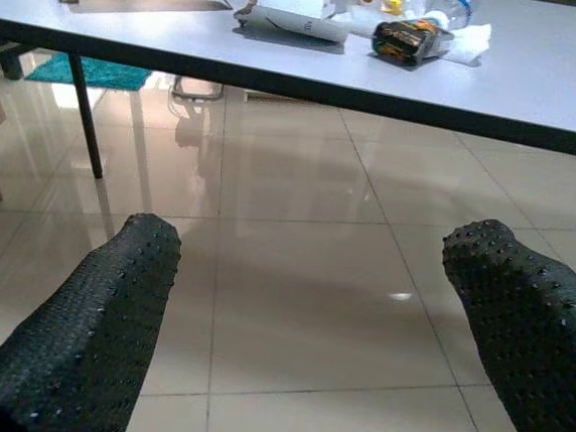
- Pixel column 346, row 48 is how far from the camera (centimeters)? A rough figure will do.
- 41cm
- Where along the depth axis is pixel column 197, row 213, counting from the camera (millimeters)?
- 1194mm
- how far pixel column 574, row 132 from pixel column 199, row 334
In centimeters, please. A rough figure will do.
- 79cm
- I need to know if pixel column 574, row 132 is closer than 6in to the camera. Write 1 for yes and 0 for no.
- 0
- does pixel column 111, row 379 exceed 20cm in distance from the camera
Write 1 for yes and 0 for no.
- 0
